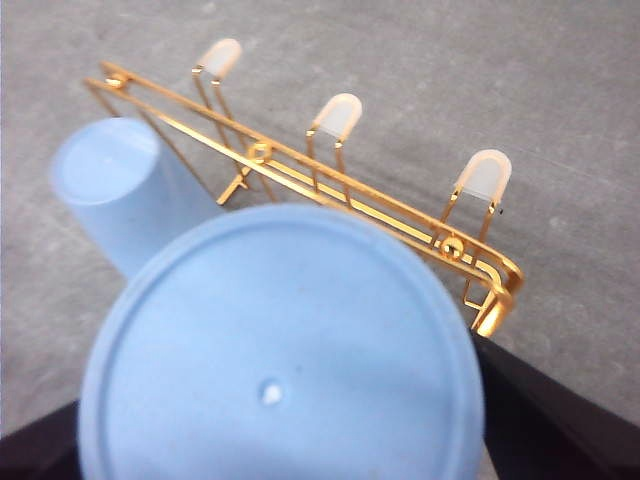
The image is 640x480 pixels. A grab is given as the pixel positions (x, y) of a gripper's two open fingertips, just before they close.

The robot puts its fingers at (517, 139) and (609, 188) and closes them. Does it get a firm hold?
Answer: No

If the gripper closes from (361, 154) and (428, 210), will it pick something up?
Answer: No

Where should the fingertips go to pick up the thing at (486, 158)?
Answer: [[436, 190], [516, 219]]

